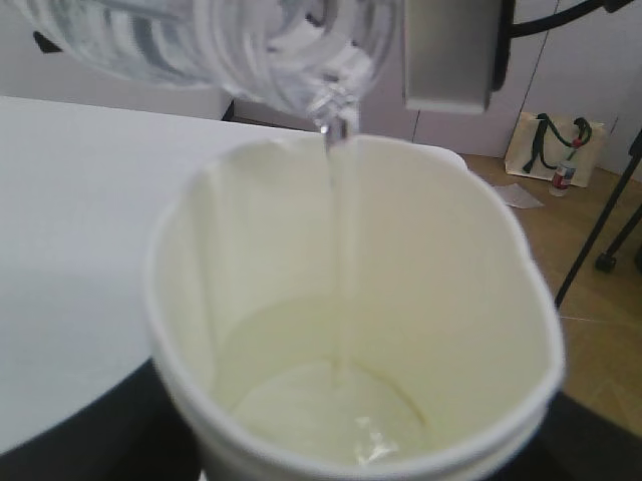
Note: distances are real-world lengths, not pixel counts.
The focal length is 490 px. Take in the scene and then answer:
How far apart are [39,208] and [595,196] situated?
2.147 m

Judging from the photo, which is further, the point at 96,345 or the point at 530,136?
the point at 530,136

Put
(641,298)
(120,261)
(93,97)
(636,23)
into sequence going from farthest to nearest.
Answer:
(636,23), (641,298), (93,97), (120,261)

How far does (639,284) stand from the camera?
1.528 metres

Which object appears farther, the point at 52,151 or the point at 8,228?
the point at 52,151

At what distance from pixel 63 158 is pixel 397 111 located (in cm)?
181.6

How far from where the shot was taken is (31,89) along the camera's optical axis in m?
0.739

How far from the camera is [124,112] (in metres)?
0.494

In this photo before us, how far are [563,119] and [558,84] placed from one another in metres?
0.152

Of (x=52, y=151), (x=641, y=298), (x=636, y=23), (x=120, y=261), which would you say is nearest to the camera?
(x=120, y=261)

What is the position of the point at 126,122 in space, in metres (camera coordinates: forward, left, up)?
(0.476, 0.186, 0.097)

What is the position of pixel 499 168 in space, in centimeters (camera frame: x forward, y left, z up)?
(217.2, -78.0, 24.3)

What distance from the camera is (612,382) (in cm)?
119.2

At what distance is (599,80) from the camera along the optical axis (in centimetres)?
202.1

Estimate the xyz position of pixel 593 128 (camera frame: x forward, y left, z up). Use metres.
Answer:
(2.058, -1.124, 0.395)

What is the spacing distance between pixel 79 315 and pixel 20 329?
1.10 inches

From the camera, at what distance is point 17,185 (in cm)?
36.9

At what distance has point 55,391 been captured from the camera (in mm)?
231

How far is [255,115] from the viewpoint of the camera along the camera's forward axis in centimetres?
213.4

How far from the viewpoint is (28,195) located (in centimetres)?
36.0

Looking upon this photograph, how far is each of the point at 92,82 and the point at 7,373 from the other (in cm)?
80.1

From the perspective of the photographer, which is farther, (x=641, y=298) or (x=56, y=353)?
(x=641, y=298)

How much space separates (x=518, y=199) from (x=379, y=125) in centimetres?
64.4
